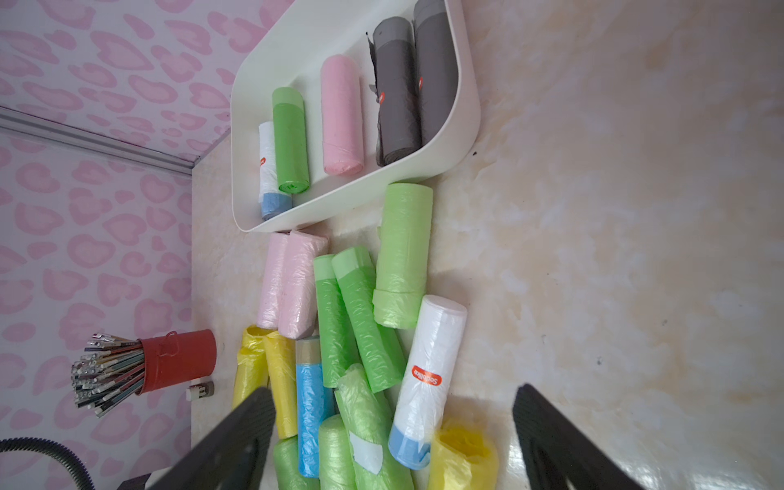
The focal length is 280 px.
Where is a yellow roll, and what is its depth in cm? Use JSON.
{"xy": [279, 346], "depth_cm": 38.4}
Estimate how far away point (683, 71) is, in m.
0.195
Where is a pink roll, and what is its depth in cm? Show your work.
Position in the image: (341, 101)
Edges: (322, 115), (361, 114)
Apparent size = sqrt((361 - 322)**2 + (115 - 114)**2) = 39 px
Physical size ~ 4.8 cm
Distance = focal length * physical size / apparent size = 280 * 4.8 / 39 = 34.5 cm
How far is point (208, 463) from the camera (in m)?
0.065
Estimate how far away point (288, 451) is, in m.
0.355
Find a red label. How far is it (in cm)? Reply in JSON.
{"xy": [426, 376], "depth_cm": 25.0}
